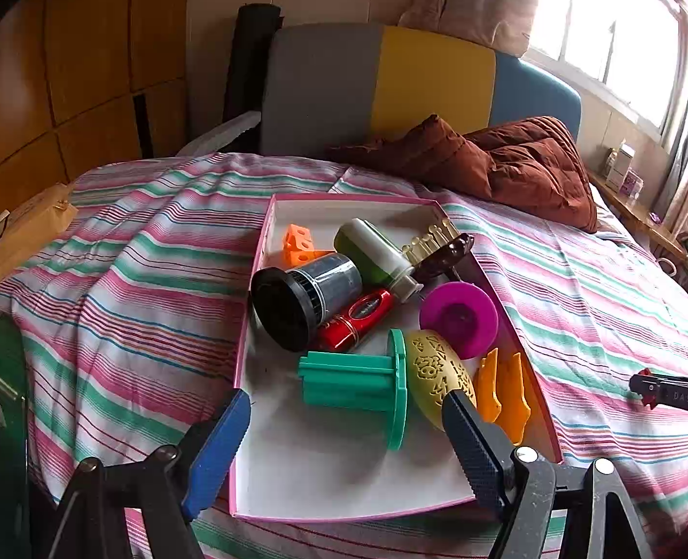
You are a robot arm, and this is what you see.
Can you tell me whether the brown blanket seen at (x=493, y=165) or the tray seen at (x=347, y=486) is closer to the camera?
The tray.
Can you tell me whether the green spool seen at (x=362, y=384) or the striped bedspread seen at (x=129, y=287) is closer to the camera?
The green spool.
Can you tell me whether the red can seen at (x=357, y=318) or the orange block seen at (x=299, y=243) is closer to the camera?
The red can.
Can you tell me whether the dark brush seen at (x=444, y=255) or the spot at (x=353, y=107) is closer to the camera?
The dark brush seen at (x=444, y=255).
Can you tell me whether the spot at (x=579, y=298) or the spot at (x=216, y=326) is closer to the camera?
The spot at (x=216, y=326).
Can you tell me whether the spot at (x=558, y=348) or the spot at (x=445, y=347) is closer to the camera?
The spot at (x=445, y=347).
